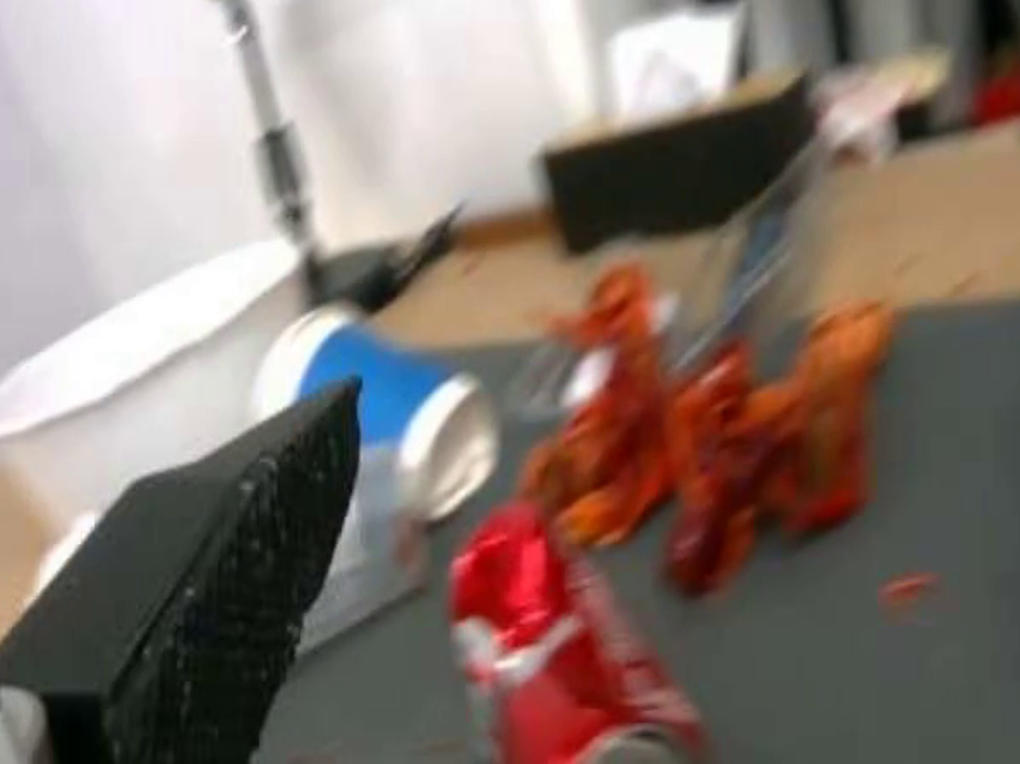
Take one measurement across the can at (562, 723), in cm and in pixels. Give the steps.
Physical size ≈ 6.6 cm
Endpoints: (488, 744), (681, 692)
Size in pixels = √((681 − 488)² + (744 − 692)²) = 200 px
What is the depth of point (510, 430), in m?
0.540
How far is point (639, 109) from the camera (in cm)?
75.2
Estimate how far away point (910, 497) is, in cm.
37.5
